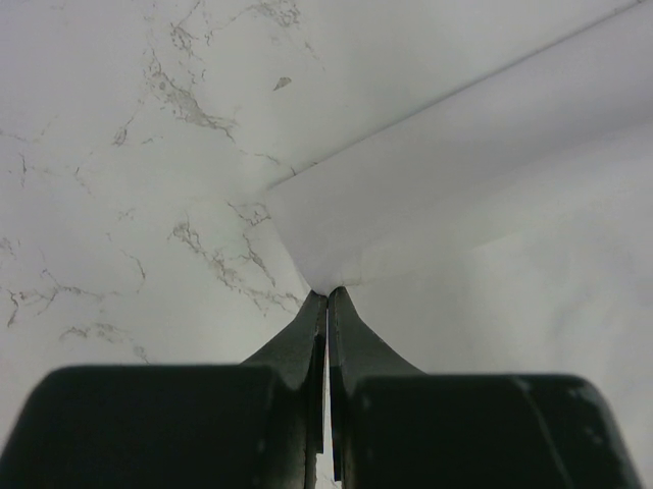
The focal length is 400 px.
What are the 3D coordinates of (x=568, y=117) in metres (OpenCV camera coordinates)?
(0.134, -0.073, 0.225)

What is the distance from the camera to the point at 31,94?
0.858 ft

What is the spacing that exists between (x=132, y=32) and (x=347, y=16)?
0.138 meters

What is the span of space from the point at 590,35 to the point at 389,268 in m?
0.176

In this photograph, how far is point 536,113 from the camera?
0.227 metres

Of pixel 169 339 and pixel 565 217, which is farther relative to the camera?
pixel 169 339

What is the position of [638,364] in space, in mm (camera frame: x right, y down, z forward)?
(179, 69, 231)

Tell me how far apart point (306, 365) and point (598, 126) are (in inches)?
9.05

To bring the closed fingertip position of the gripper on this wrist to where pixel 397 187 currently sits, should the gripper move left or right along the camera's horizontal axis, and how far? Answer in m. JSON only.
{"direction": "right", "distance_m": 0.040}

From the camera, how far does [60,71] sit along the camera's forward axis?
10.20 inches

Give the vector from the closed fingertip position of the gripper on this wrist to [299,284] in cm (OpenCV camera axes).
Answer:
(-1.9, 0.5, 10.0)

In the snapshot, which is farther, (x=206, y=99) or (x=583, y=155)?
(x=206, y=99)

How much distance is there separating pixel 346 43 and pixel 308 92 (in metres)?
0.037

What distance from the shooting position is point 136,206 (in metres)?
0.258

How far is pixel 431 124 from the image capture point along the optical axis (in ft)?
0.774

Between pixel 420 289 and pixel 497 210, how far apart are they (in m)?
0.064

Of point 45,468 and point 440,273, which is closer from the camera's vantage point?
point 45,468

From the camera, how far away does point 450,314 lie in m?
0.241

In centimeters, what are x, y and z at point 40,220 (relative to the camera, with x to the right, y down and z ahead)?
(-19.5, -1.7, 26.5)

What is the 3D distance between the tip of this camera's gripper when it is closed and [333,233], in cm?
9.8

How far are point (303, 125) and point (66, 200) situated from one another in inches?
6.49

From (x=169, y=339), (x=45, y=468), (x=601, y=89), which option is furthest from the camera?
(x=169, y=339)

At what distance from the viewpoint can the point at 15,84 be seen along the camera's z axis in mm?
262

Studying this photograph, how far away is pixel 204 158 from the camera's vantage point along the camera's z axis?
252mm

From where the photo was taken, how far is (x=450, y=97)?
23.6 cm

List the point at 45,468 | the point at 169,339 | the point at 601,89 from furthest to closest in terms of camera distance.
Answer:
the point at 169,339
the point at 601,89
the point at 45,468

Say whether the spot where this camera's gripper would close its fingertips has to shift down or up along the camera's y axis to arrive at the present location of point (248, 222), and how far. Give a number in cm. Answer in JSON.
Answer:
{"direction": "up", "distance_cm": 3.3}
